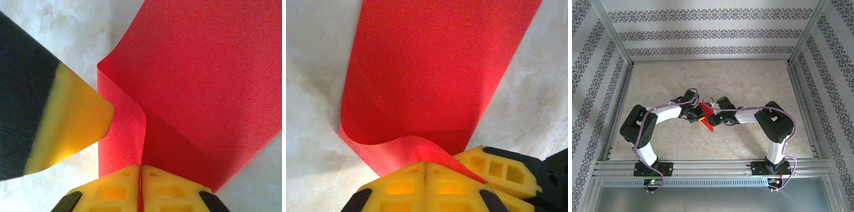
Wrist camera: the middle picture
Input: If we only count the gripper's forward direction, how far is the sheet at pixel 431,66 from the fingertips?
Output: 2.3 centimetres
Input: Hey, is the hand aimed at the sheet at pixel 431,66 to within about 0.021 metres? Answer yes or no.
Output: No
